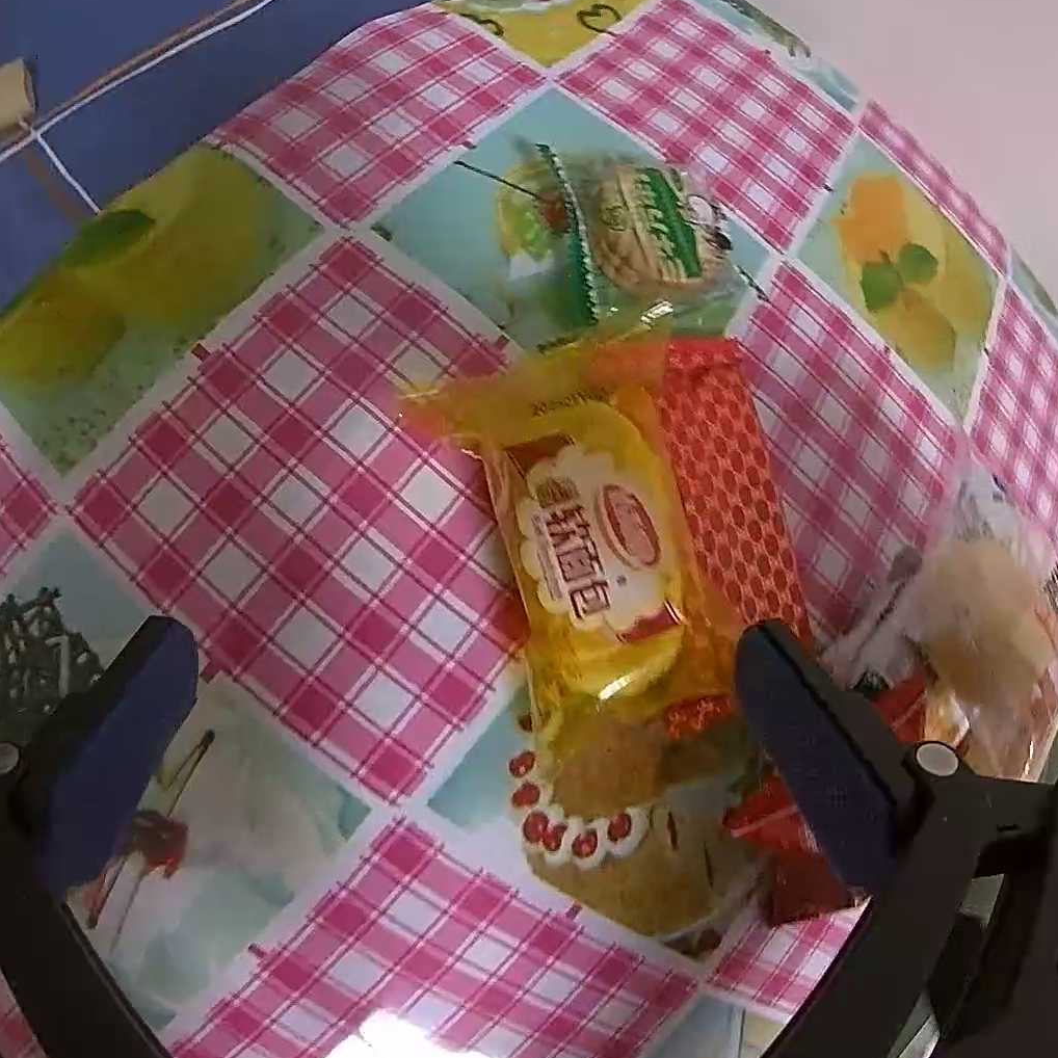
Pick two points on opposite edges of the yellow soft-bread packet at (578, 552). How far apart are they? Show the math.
True span ≈ 8.9 cm
Edge pixels: (531, 355), (617, 715)
Span in pixels = √((617 - 531)² + (715 - 355)²) = 370 px
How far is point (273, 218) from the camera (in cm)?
19.5
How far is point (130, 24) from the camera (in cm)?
21.7
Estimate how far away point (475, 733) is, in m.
0.160
